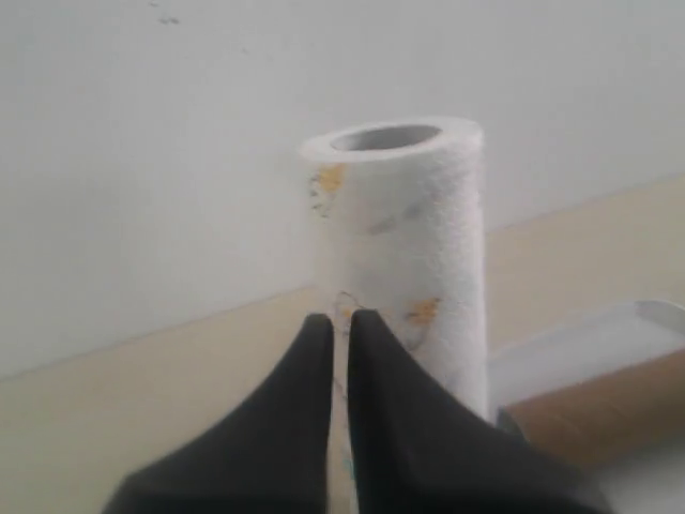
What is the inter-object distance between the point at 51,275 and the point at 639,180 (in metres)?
0.750

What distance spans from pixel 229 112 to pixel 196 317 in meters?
0.233

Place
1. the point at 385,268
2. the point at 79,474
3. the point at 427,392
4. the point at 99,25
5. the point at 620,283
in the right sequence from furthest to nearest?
the point at 620,283 → the point at 99,25 → the point at 79,474 → the point at 385,268 → the point at 427,392

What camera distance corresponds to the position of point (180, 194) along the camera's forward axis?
0.550 metres

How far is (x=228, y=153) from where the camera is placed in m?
0.551

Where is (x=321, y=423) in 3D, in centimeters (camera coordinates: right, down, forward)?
(-0.3, 2.6, 7.3)

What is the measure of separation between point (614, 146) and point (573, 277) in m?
0.257

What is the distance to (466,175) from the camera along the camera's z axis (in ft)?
0.701

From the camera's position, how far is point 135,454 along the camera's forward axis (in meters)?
0.422

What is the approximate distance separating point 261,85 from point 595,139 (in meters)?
0.446

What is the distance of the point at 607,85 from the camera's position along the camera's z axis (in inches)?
26.51

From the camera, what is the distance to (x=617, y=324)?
18.47 inches

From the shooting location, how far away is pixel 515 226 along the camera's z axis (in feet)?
2.300

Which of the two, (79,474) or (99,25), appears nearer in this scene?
(79,474)

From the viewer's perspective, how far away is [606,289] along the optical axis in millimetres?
526

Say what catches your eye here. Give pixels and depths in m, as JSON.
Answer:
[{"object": "roll", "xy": [407, 258], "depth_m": 0.214}]

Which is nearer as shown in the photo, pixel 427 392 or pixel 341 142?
pixel 427 392

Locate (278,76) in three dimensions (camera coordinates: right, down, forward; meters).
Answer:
(-0.063, -0.160, 0.541)
